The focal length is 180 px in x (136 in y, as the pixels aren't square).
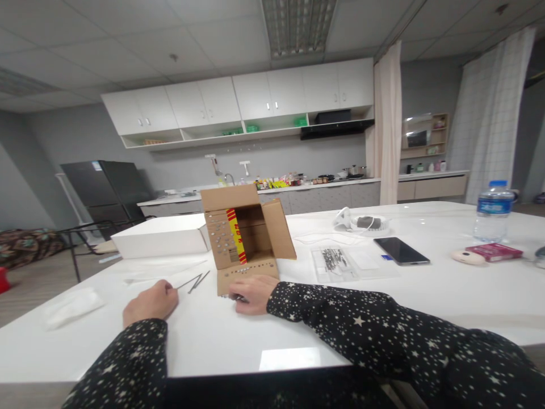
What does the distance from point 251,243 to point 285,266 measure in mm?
196

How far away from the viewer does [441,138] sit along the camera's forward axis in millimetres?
2502

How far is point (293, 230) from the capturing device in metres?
0.803

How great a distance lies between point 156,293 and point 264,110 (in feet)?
8.257

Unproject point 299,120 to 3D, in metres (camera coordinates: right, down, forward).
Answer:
(0.350, -1.442, 2.313)

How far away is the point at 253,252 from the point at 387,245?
0.450 meters

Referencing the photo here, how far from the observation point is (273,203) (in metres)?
0.453

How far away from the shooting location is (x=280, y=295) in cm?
33.2

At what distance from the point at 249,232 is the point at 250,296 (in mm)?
334

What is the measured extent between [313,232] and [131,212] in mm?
3079

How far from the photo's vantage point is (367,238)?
589 millimetres

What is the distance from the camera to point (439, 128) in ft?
7.916

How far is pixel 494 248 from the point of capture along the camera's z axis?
0.396m

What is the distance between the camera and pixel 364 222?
62.9 cm

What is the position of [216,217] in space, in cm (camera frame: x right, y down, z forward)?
(-14.8, 4.7, 49.1)

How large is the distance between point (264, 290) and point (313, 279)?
0.464 feet

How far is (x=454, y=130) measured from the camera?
2.404 metres

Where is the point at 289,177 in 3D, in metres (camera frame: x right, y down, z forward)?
(0.250, -0.511, 2.528)
